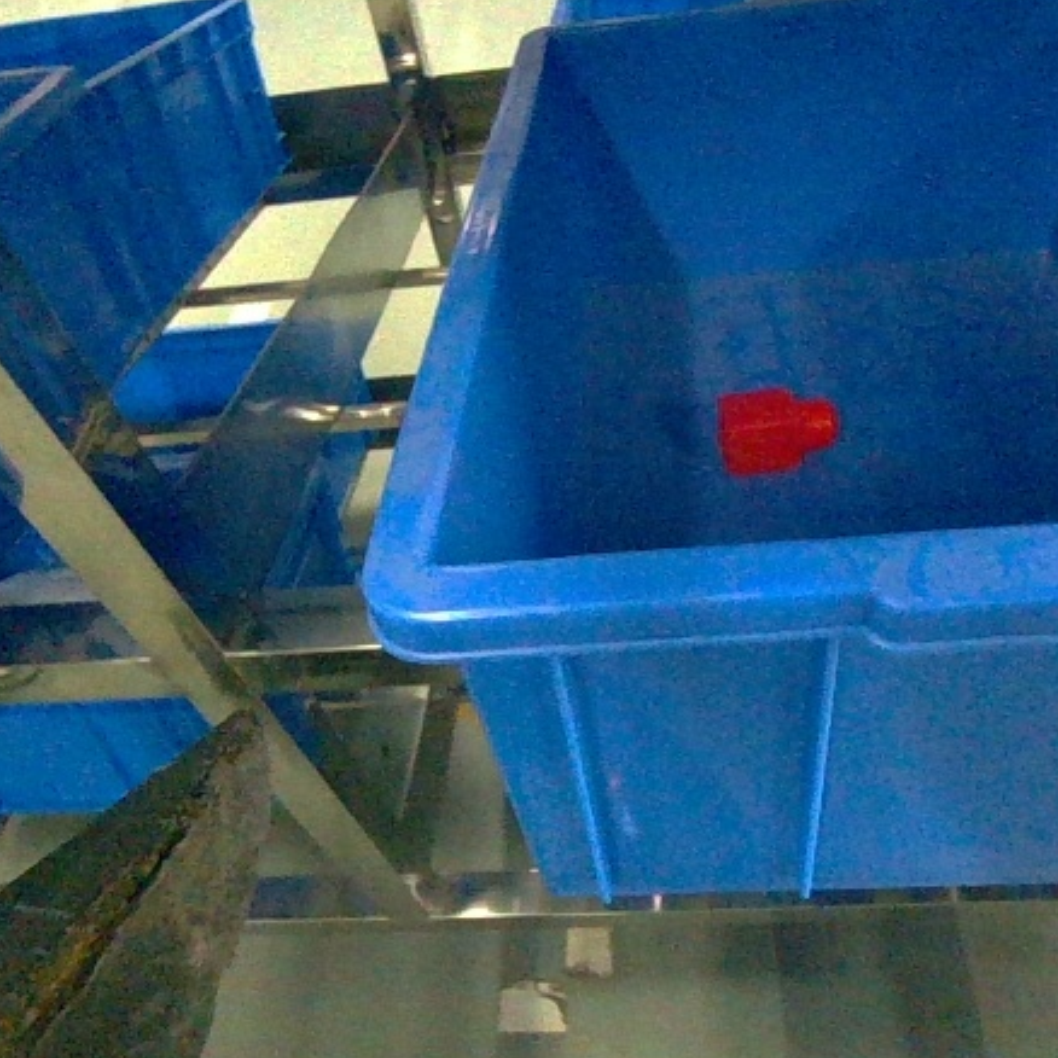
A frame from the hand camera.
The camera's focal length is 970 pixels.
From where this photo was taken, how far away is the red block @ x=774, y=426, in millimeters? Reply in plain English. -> The z-distance from the camera to the red block @ x=774, y=426 is 503 millimeters.
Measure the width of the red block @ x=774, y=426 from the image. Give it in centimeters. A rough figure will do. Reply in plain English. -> The span of the red block @ x=774, y=426 from edge to edge is 5 centimeters.
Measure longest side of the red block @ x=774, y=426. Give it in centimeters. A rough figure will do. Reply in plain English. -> The longest measurement of the red block @ x=774, y=426 is around 6 centimeters.
